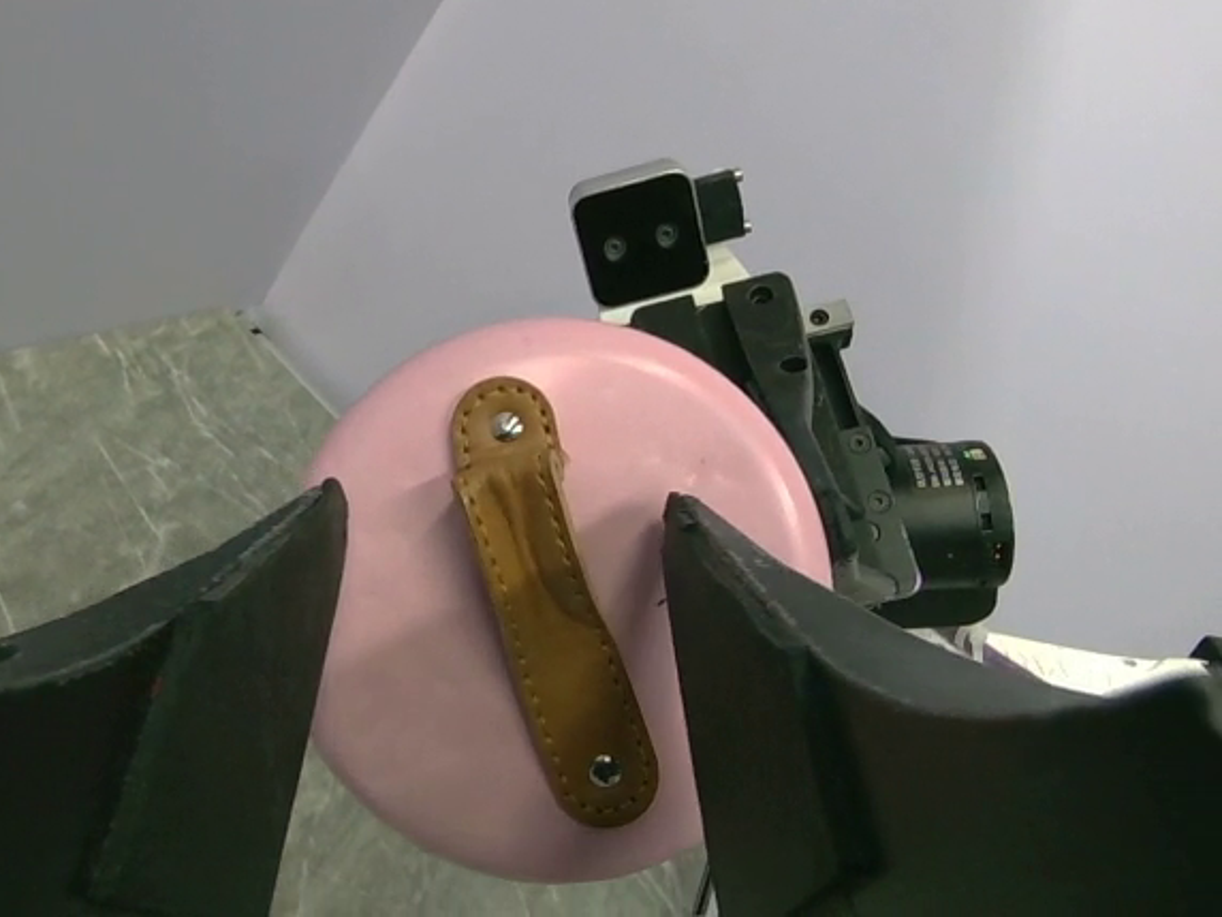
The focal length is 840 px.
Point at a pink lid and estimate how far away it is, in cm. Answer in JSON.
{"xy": [421, 734], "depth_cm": 14.7}
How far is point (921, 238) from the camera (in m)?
0.656
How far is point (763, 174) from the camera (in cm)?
68.9
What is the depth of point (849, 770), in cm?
6.2
